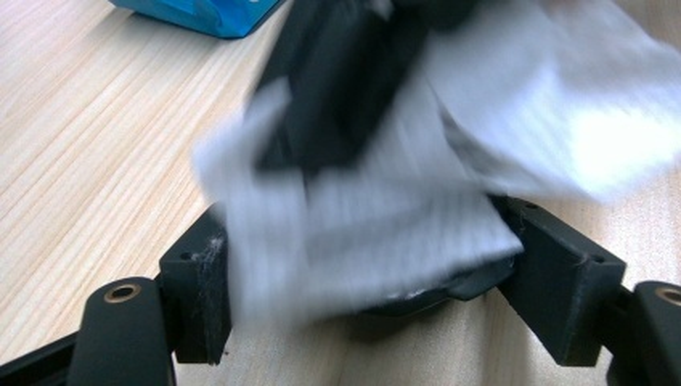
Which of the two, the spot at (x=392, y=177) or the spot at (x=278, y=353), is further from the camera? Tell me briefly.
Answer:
The spot at (x=278, y=353) sits farther back.
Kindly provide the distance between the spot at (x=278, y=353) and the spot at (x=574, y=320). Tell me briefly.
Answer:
Best guess: 7.8 centimeters.
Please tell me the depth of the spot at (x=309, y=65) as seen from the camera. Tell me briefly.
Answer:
About 5.6 centimeters.
